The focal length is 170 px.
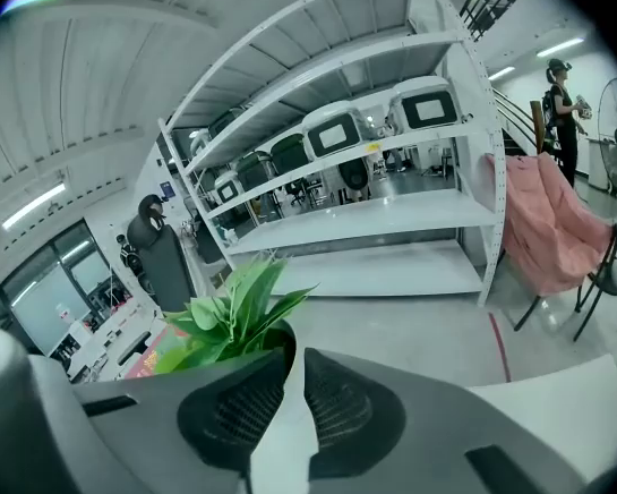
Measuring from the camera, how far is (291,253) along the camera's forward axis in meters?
2.06

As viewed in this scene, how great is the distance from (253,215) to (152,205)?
1.37m

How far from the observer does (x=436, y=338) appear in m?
0.80

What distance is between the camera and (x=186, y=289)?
51.2cm

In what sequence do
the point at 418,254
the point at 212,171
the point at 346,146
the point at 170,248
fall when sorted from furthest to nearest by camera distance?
the point at 212,171
the point at 418,254
the point at 346,146
the point at 170,248

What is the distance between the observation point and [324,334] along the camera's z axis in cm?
109.4

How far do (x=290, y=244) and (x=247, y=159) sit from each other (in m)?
0.70

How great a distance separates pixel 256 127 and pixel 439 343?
1.75 meters

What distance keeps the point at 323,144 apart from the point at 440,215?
70.8 centimetres

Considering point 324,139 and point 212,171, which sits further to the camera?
point 212,171

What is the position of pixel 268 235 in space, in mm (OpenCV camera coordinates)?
(-345, -108, 1472)

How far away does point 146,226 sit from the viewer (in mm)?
476

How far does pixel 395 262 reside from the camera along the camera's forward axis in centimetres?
131.6

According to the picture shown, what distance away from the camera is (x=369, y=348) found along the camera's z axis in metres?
0.91

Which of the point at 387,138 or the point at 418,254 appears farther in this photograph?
the point at 418,254

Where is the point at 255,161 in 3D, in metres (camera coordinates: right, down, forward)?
(-0.363, -0.612, 1.120)

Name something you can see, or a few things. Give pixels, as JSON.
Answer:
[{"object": "plant", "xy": [226, 314]}]

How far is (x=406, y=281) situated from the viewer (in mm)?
1100
